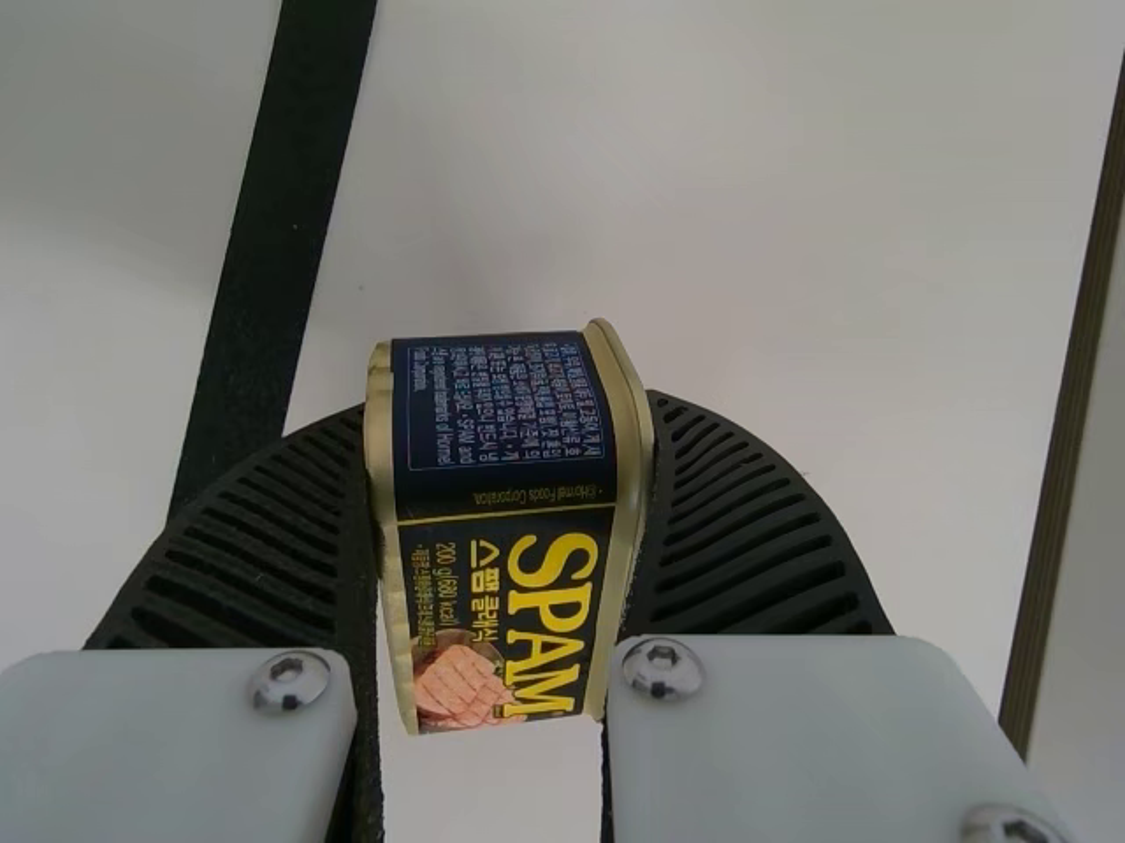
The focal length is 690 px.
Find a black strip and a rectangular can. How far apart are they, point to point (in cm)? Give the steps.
Black strip: at (290, 246), depth ≈ 19.0 cm
Rectangular can: at (503, 510), depth ≈ 10.7 cm
Gap in the image plane ≈ 9.1 cm
Depth gap = 19.0 - 10.7 = 8.3 cm
Total distance = sqrt(gap in the image plane^2 + depth gap^2) = sqrt(9.1^2 + 8.3^2) = 12.3 cm
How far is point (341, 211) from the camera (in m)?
0.194
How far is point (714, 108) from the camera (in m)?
0.229
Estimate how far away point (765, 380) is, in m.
0.241
